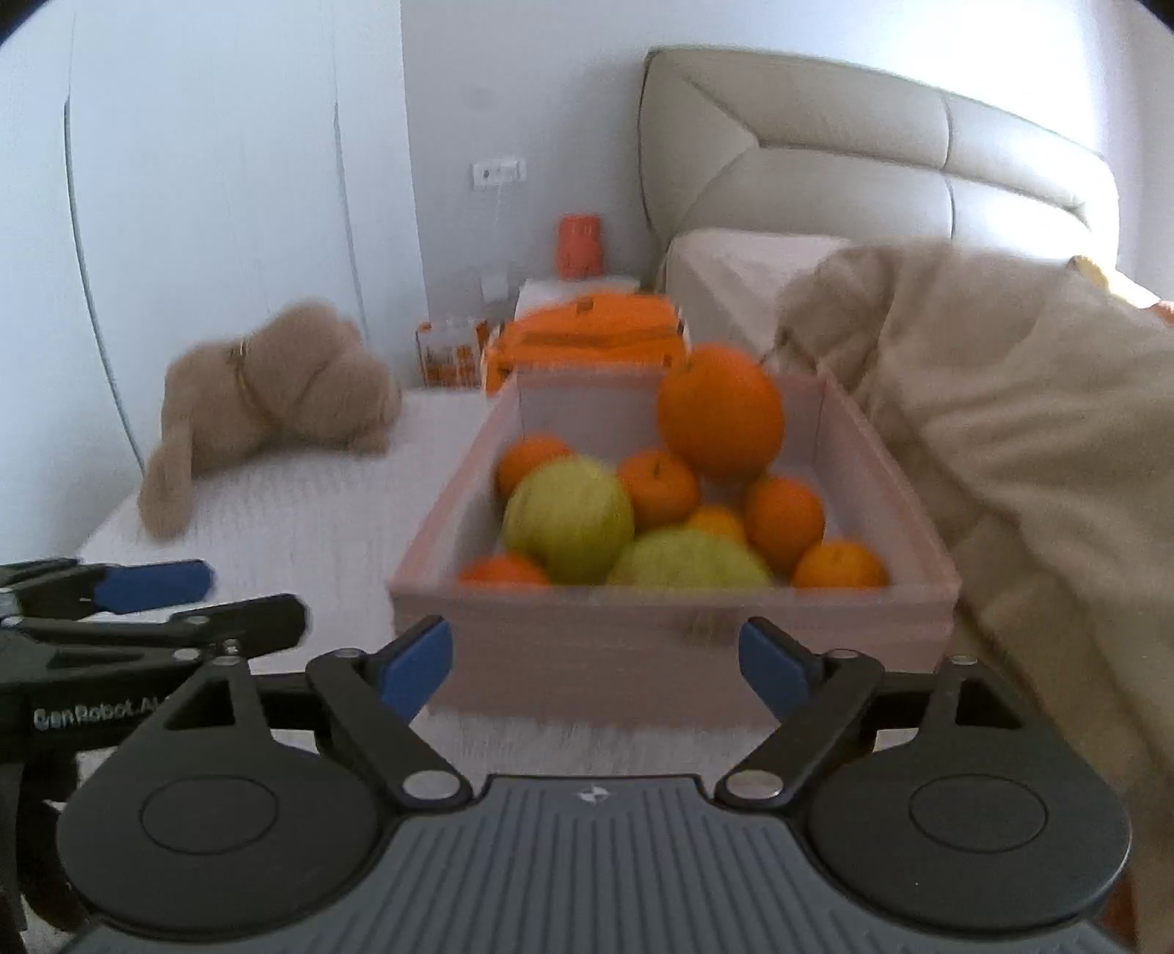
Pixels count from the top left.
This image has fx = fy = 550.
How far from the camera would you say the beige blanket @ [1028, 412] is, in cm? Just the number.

18.2

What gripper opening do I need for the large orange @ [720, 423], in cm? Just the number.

7.3

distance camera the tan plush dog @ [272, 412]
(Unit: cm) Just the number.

36.4

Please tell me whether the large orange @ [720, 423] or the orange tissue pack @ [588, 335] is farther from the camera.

orange tissue pack

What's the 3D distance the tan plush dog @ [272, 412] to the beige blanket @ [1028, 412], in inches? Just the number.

18.7

